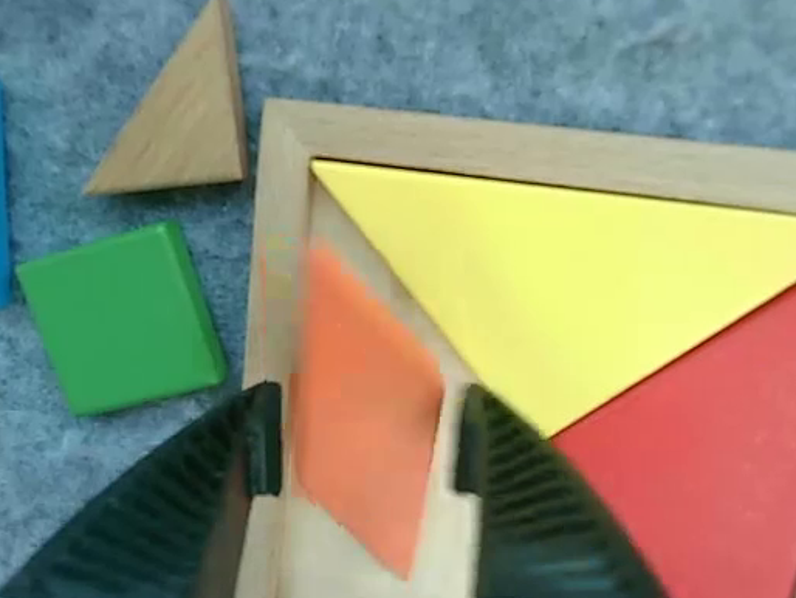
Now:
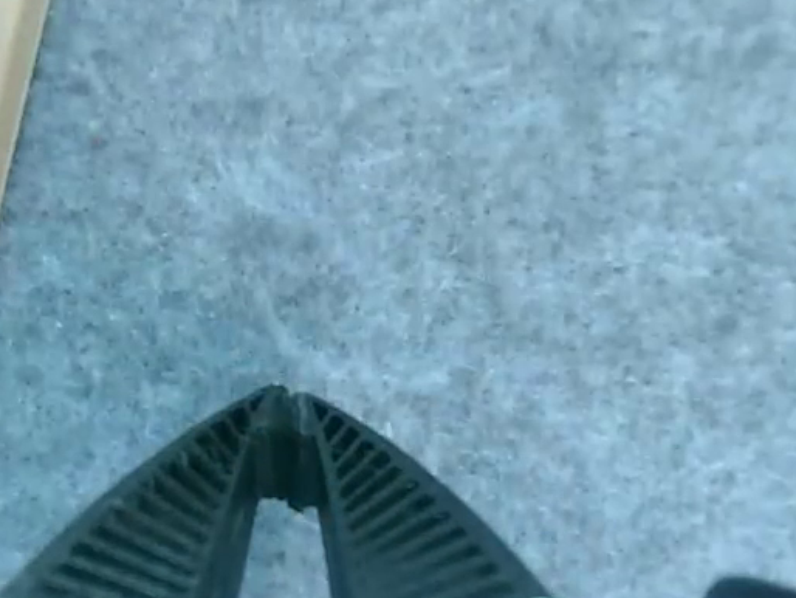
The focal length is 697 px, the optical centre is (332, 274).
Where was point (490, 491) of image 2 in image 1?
out of view
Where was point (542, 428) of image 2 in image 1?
out of view
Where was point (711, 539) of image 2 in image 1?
out of view
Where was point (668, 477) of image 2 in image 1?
out of view
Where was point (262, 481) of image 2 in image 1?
on the gripper
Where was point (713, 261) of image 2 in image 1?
out of view
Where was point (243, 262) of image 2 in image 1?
out of view
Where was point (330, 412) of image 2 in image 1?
on the gripper
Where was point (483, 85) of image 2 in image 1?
out of view
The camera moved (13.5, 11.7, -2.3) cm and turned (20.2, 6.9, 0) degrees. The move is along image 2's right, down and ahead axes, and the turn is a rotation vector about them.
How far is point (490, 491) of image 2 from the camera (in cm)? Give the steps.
In image 1: out of view, so can't triangulate
Depth ≈ 13.0 cm
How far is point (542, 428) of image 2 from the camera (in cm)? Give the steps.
In image 1: out of view, so can't triangulate
Depth ≈ 13.1 cm
